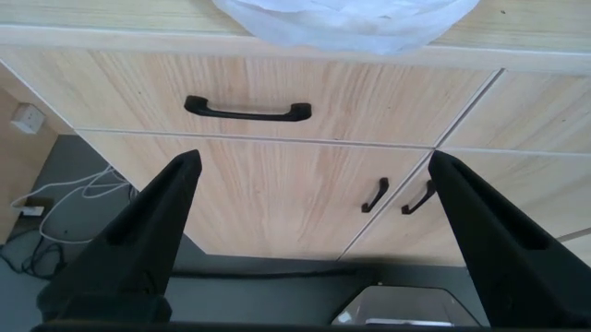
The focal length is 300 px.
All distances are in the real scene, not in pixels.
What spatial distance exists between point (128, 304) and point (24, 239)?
1.245 meters

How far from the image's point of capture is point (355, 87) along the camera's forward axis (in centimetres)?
28.4

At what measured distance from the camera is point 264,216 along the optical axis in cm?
61.0

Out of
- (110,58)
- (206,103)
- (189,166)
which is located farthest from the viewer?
(206,103)

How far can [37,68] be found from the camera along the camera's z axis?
0.911 feet

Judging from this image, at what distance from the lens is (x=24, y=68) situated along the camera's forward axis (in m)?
0.278

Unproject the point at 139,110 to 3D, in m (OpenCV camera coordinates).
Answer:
(-0.164, -0.064, 0.325)

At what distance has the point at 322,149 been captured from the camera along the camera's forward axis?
1.253 feet

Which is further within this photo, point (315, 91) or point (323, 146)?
point (323, 146)

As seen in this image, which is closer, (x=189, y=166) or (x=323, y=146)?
(x=189, y=166)

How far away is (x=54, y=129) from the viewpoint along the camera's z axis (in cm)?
110.7

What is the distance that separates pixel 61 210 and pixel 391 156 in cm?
110.3

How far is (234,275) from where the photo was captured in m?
0.963

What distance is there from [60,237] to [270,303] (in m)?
0.703

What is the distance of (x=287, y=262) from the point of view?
982 millimetres

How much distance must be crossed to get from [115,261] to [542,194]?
59.1 cm

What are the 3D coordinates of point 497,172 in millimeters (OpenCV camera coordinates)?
(278, 3, 420)

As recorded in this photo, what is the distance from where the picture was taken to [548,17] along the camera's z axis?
0.248 m

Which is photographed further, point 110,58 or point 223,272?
point 223,272

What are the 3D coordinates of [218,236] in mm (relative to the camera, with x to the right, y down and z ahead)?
(-189, 163, 760)

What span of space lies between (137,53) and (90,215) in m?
0.959

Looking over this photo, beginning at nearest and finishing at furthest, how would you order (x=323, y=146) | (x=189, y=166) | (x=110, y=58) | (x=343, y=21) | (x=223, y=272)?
(x=189, y=166) < (x=343, y=21) < (x=110, y=58) < (x=323, y=146) < (x=223, y=272)

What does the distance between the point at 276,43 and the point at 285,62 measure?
2.7 cm
